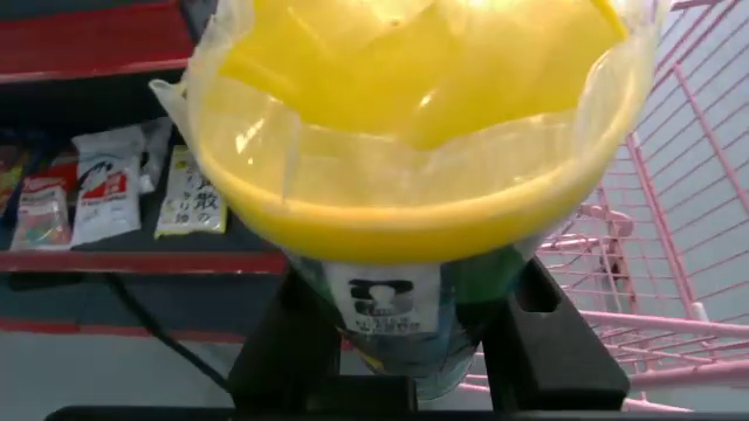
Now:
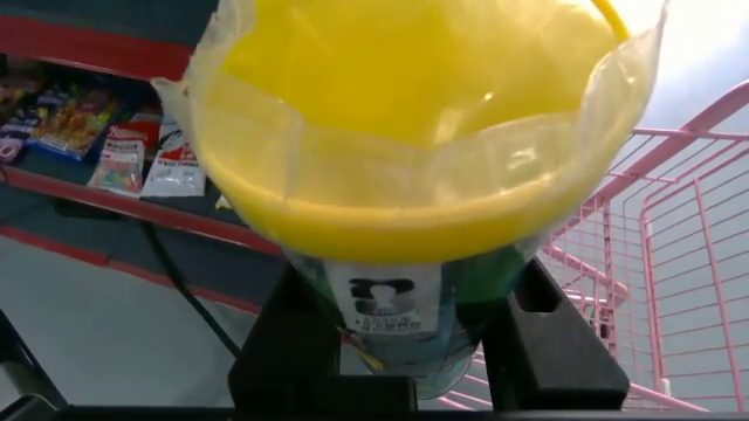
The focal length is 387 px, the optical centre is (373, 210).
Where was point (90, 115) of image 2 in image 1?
[2, 172]
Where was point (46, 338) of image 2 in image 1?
out of view
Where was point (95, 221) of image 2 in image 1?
[56, 288]
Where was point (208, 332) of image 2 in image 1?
[201, 376]
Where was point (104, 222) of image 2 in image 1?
[66, 287]
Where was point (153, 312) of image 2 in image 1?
[139, 369]
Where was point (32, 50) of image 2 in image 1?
out of view
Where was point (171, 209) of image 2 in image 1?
[107, 253]
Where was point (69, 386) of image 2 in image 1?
out of view
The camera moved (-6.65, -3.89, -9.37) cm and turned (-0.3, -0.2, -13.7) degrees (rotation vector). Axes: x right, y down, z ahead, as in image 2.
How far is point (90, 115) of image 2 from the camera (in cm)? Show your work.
Match in image 1: (2, 172)
Lens distortion: small
Corrected for the turn = (2, 172) rotated by (0.3, 0.2, 13.7) degrees = (24, 84)
Disparity in x = 24 - 90 = -66 px
Pixels from centre = 24 - 373 = -349 px
Depth = (focal length · move right - pixels from centre · move ahead) / disparity = (387 · (-6.65) - (-349) · (-9.37)) / (-66) = (-2573.55 - 3270.13) / (-66) = -5843.68 / (-66) = 88.5 cm
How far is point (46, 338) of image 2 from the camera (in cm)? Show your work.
Match in image 1: out of view, so can't triangulate
Depth by eye ≈ 116.1 cm
